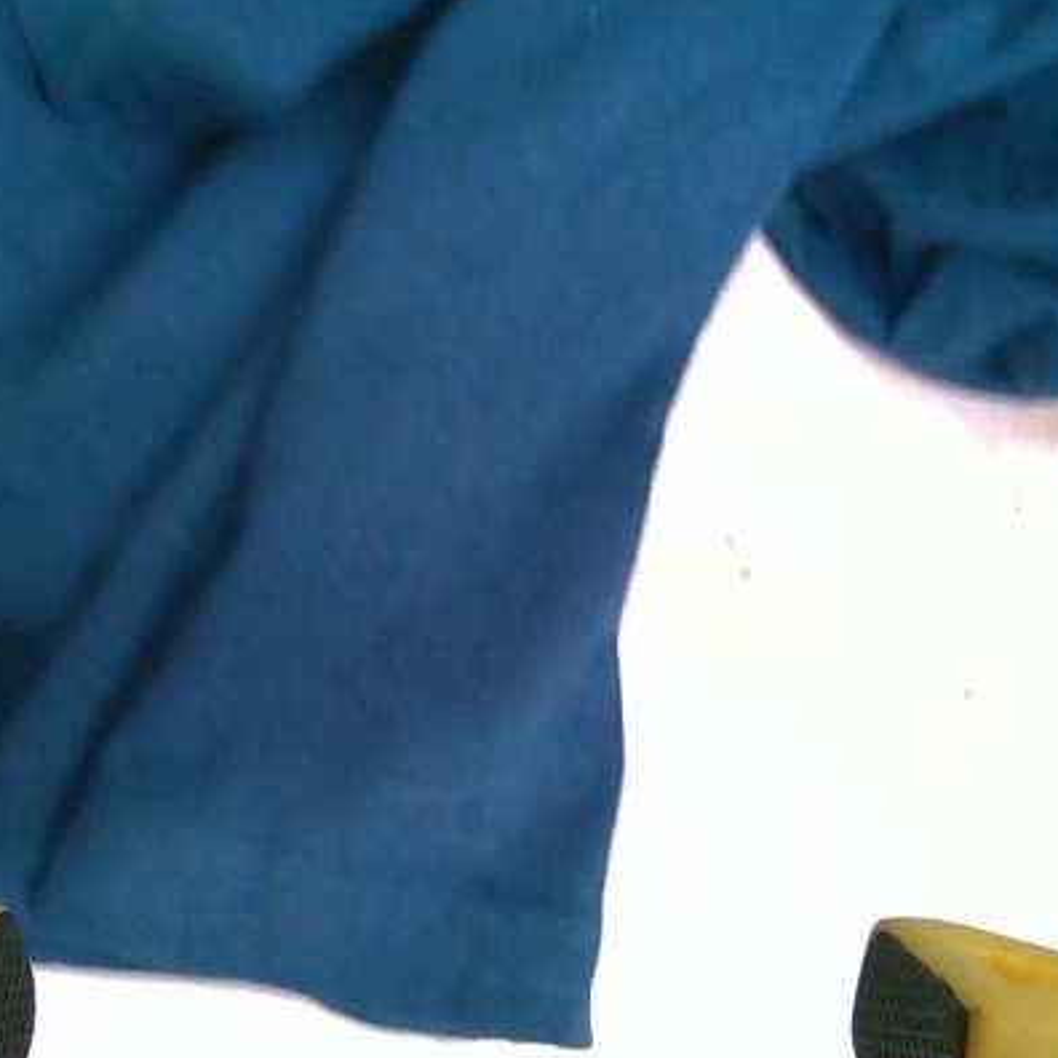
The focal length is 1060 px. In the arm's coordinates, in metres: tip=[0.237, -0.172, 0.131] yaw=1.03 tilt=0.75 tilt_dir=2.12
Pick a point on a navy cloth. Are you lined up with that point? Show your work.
Navy cloth: at (145, 343)
Spot straight below the gripper: (209, 871)
Offset right in the image ≈ -0.020 m
Offset up in the image ≈ 0.091 m
Image right, in the arm's axes = (cos(yaw), sin(yaw)) = (cos(1.03), sin(1.03)) = (0.515, 0.857)
Image up, in the arm's axes = (-sin(yaw), cos(yaw)) = (-0.857, 0.515)
Move = offset right × image right + offset up × image up = -0.020 × (0.515, 0.857) + 0.091 × (-0.857, 0.515) = (-0.088, 0.030) m
Target = tip + move = (0.237, -0.172) + (-0.088, 0.030) = (0.149, -0.142) m
Length of the move = √((-0.088)² + 0.030²) = 0.093 m
Lined up (within 0.02 m)? 0.093 ≥ 0.02, so no
